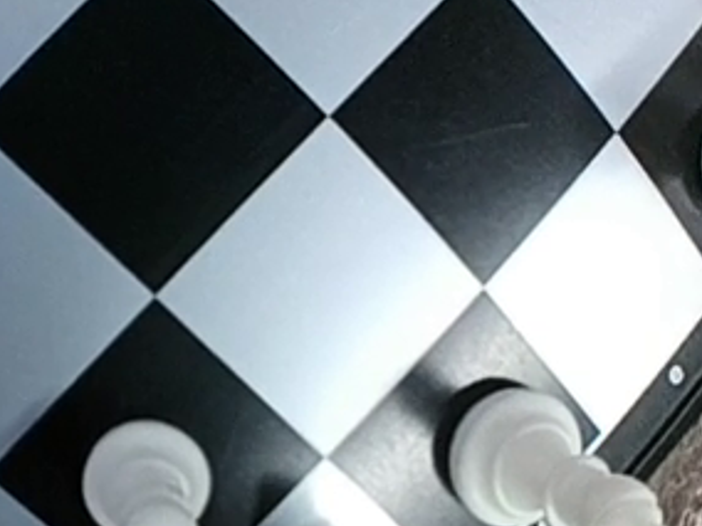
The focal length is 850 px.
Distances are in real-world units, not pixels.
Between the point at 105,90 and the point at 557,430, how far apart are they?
2.90 inches

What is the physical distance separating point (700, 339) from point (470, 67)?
58 mm

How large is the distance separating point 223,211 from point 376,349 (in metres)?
0.027

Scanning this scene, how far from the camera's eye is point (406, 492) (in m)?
0.116

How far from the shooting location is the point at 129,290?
0.333 ft

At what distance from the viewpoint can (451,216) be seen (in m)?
0.114

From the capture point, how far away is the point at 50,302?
0.098 meters

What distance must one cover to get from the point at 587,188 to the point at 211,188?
0.054 metres

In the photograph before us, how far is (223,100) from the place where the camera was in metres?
0.103

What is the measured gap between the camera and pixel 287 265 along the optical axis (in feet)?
0.353

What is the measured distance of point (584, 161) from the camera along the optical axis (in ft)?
0.395

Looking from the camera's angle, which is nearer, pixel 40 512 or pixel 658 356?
pixel 40 512

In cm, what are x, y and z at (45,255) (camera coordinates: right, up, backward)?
(-3.7, 0.1, -9.8)

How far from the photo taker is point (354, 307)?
111mm

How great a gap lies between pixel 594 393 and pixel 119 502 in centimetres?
7.1

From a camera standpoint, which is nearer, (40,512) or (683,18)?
(40,512)

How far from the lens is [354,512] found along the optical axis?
0.114 m

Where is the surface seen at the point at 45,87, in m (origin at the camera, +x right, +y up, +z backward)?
(-0.036, 0.022, -0.096)

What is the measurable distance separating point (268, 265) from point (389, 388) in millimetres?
24

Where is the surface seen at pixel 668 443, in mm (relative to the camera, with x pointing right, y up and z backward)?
(53, -28, -131)
